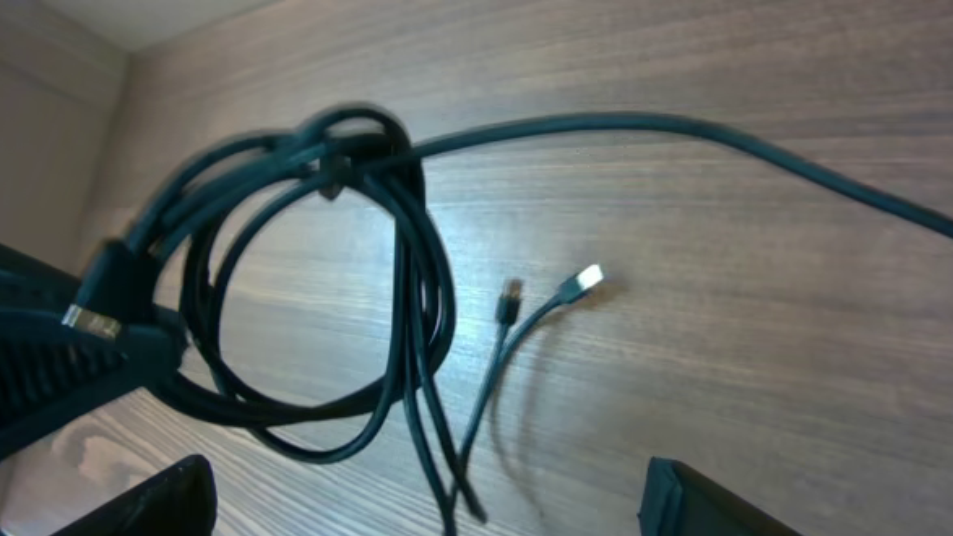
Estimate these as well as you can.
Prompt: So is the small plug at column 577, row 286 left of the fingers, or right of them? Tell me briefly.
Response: Right.

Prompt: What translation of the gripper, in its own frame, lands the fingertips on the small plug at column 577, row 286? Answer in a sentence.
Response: Move 97 mm to the right, 79 mm down and 266 mm forward.

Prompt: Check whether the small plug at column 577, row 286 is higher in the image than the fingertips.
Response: Yes.

